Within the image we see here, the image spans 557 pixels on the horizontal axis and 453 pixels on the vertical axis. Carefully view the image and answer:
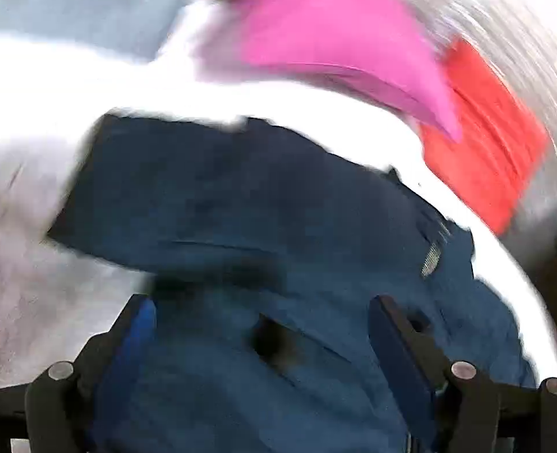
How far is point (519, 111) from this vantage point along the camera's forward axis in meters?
0.73

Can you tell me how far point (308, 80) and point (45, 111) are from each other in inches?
12.44

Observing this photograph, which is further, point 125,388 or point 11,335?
point 11,335

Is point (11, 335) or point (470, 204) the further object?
point (470, 204)

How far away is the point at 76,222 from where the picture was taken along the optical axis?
0.18 meters

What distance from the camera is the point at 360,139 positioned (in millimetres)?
451

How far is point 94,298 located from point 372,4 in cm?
39.9

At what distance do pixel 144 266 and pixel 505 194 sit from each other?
33.24 inches

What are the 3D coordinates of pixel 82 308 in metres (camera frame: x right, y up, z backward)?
(-0.105, -0.046, -0.167)

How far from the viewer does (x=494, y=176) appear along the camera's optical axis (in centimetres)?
72.1

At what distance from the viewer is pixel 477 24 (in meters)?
0.67

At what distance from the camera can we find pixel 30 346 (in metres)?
0.14

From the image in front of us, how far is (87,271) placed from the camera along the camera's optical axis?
0.18m

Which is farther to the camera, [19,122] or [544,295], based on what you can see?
[544,295]

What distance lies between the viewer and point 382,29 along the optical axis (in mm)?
343

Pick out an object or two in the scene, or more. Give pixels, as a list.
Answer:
- jacket (259,227)

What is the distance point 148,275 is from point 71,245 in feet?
0.17

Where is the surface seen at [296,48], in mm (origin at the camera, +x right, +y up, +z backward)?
(18, 165, -302)
